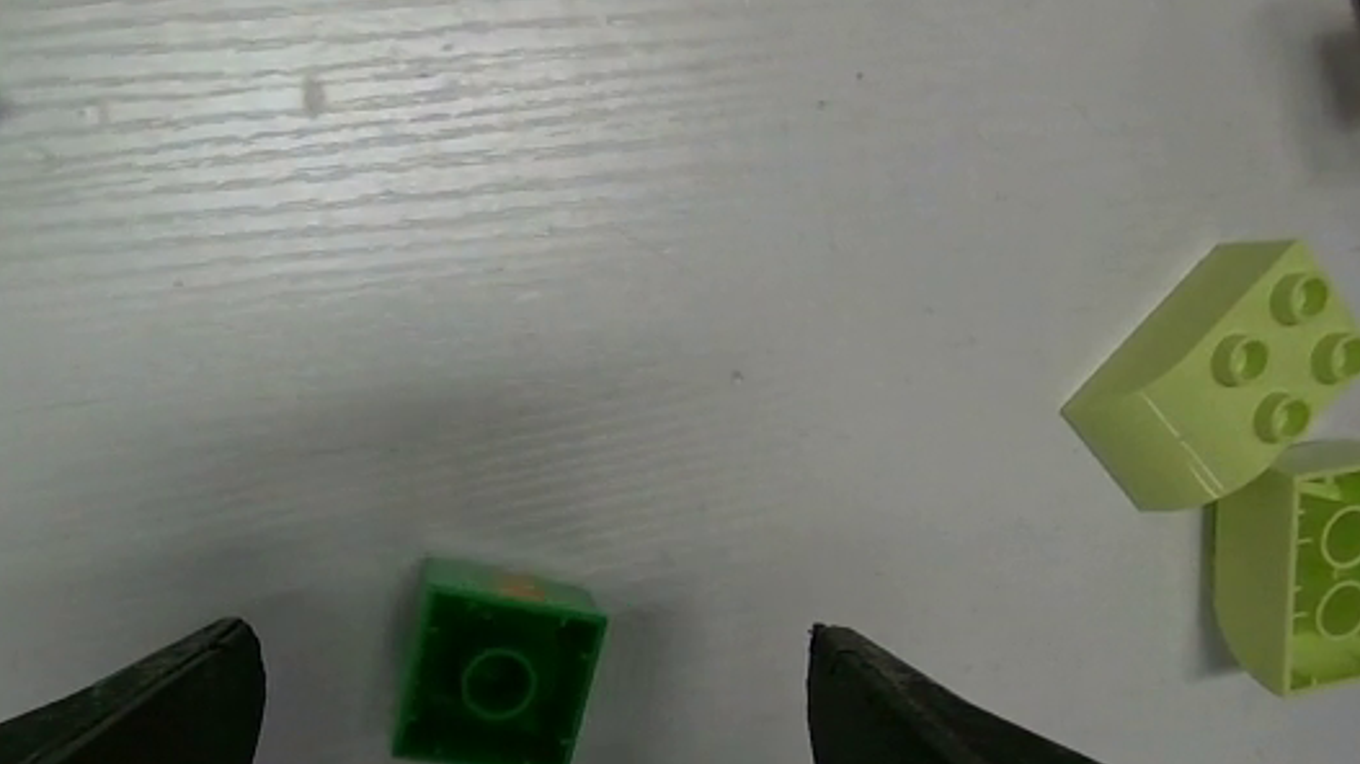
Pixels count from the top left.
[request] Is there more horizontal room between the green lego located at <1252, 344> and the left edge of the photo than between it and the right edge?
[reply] Yes.
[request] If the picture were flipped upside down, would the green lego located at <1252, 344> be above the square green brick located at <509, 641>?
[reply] No.
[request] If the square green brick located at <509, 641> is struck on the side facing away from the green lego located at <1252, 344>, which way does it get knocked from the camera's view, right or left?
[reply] Right.
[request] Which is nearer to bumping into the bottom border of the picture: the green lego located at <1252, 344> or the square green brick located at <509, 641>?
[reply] The square green brick.
